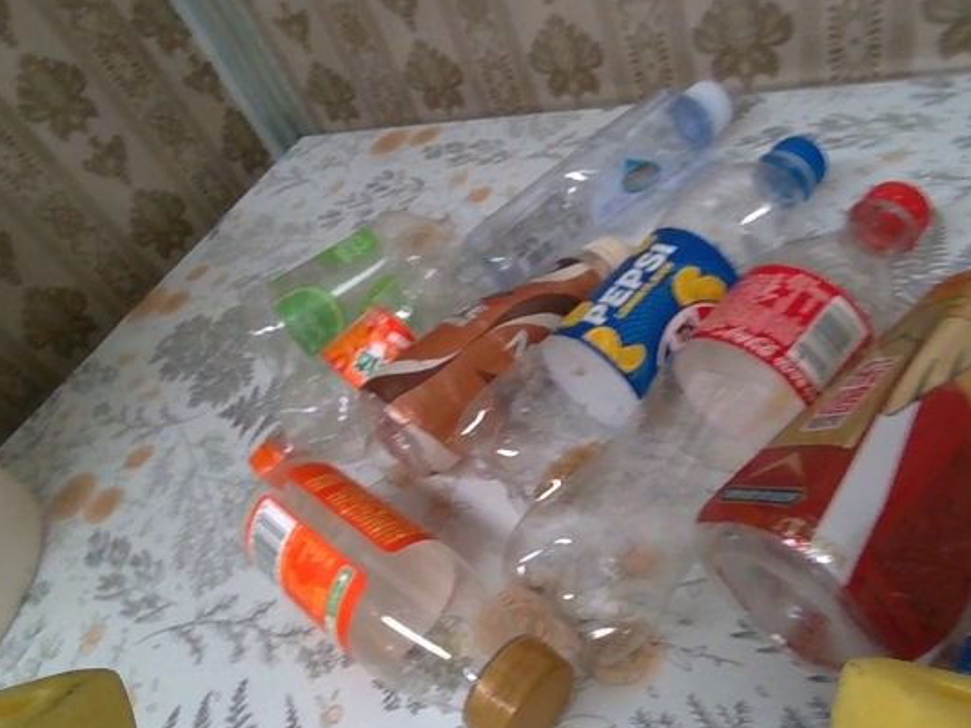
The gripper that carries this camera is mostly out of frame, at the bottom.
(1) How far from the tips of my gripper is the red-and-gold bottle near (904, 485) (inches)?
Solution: Estimated at 6.3 inches.
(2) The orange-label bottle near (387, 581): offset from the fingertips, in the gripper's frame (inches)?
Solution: Using the gripper's own axes, the move from the fingertips to the orange-label bottle near (387, 581) is 1.3 inches to the left, 3.7 inches down and 5.9 inches forward.
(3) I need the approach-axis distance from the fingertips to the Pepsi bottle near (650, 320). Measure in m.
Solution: That'd be 0.220 metres.
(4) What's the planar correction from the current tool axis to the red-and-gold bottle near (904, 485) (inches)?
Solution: The in-plane displacement from the gripper axis to the red-and-gold bottle near (904, 485) amounts to 4.7 inches to the right and 1.0 inches down.
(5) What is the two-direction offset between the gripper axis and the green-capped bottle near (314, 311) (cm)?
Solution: To center the green-capped bottle near (314, 311) on the tool axis, the gripper moves 9.2 centimetres to the left and 4.3 centimetres down.
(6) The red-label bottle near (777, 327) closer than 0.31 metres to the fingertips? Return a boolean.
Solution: true
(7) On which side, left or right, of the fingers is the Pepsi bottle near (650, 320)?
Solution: right
